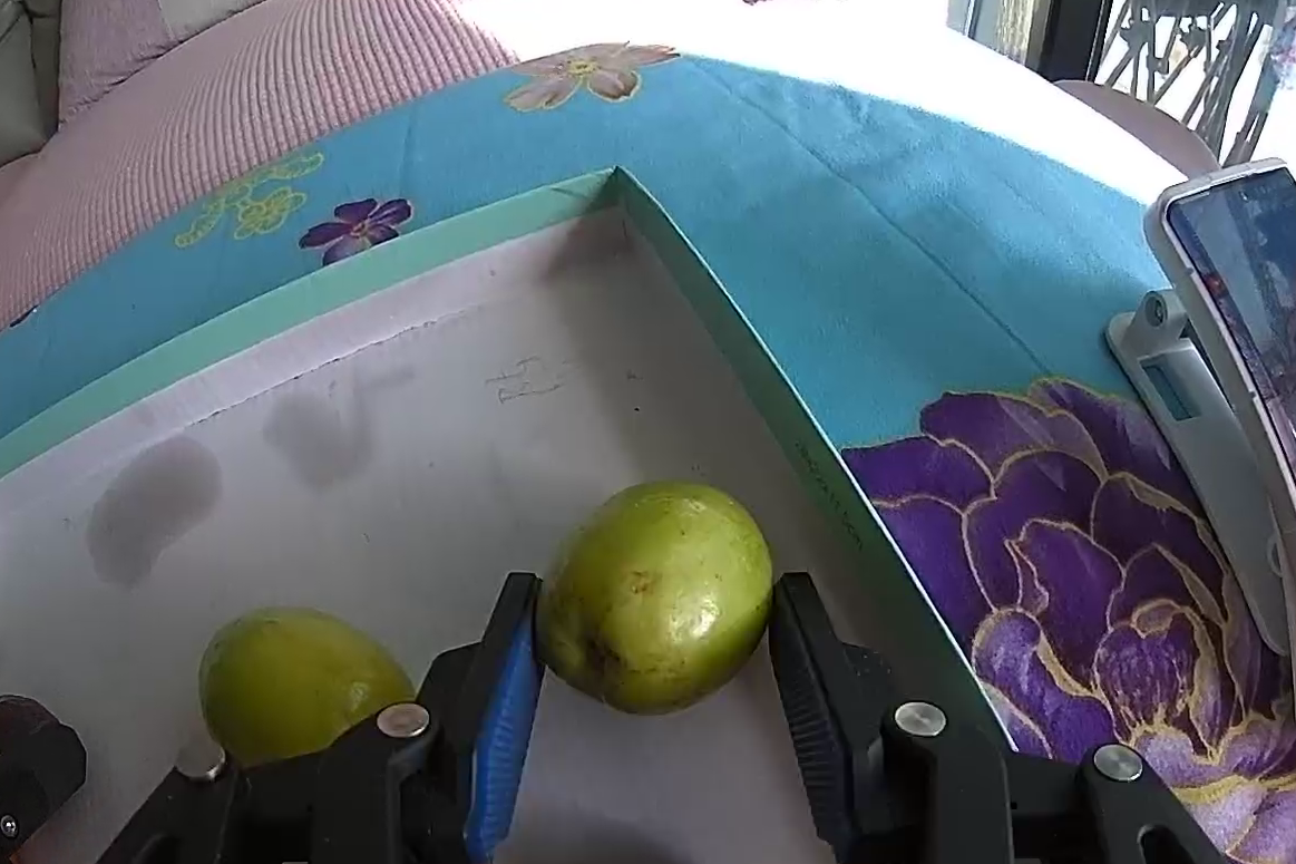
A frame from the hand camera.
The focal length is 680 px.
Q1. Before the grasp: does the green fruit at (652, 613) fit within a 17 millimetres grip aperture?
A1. No.

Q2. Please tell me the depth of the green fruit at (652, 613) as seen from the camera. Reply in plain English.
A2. The distance between the lens and the green fruit at (652, 613) is 9.9 centimetres.

